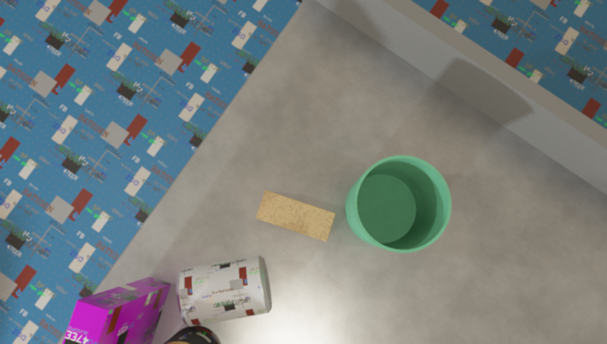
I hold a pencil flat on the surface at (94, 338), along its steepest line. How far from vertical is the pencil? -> 90°
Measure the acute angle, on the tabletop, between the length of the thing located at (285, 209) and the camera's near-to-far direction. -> 70°
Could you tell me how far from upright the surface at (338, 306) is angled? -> 90°
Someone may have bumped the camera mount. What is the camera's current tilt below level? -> 84°
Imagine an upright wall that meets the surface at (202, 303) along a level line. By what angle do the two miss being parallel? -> 79°
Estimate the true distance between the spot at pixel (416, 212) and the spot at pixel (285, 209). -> 18.1 centimeters
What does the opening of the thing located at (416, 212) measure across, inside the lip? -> 9.9 centimeters
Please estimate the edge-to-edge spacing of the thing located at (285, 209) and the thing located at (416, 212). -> 1.4 centimeters
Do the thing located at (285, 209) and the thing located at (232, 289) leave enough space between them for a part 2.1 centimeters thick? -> yes
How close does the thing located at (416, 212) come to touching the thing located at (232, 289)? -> 12.1 centimeters
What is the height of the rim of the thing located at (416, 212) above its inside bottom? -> 16.0 centimeters
